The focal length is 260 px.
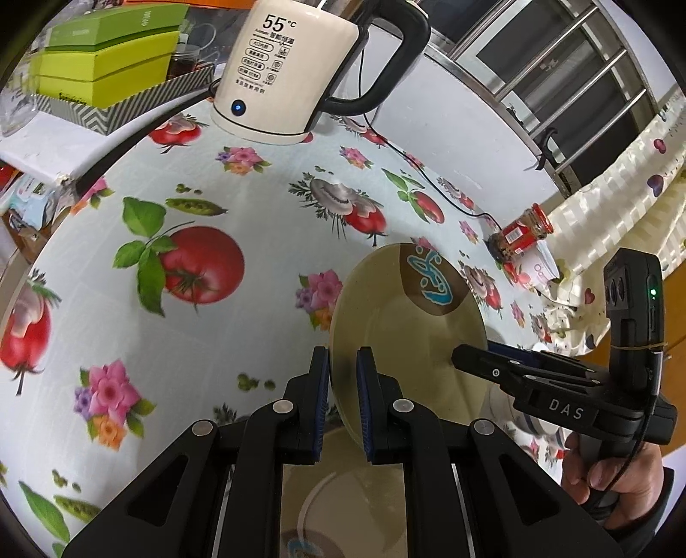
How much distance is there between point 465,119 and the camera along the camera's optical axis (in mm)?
464

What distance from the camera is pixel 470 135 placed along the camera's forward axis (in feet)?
1.613

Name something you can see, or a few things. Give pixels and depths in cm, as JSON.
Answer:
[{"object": "fruit-and-flower cloth", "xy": [240, 180], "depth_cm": 22.7}, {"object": "olive-green plate", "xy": [407, 326], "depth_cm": 15.6}, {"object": "white electric kettle", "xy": [287, 73], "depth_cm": 20.2}]

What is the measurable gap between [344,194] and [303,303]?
15.6 centimetres

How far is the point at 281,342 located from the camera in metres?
0.178

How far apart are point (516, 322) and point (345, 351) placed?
40.1 centimetres

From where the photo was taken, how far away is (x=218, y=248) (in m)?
0.186

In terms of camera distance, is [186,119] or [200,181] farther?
[186,119]

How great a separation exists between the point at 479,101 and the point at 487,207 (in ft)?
1.018

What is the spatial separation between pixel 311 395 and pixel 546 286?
0.795 metres

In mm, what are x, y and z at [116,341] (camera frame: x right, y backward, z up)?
(-142, -119, -33)

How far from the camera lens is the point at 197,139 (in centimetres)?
22.5

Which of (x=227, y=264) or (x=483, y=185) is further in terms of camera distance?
(x=483, y=185)

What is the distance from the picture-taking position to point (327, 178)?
11.63 inches

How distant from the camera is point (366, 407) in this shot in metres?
0.080

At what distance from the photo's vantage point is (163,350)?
5.31 inches

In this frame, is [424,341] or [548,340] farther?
[548,340]

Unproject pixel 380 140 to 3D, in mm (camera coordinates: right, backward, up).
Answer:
(73, -437, 278)
